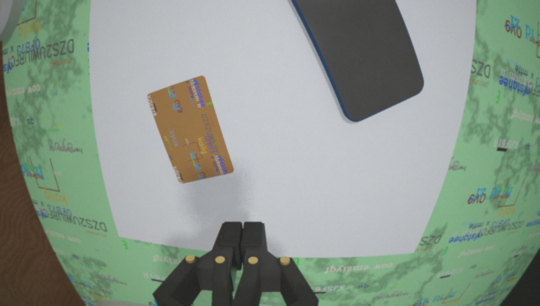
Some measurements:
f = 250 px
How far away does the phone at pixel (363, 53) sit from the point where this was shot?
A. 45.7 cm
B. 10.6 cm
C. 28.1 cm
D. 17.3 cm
D.
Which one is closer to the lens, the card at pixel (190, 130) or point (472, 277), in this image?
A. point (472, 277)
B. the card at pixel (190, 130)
B.
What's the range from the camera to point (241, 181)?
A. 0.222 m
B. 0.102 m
A.
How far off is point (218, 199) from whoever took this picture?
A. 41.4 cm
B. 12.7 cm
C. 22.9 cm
C.
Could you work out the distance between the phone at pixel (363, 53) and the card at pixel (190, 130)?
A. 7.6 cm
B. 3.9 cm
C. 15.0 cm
C.
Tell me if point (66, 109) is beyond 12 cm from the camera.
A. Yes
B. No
A.
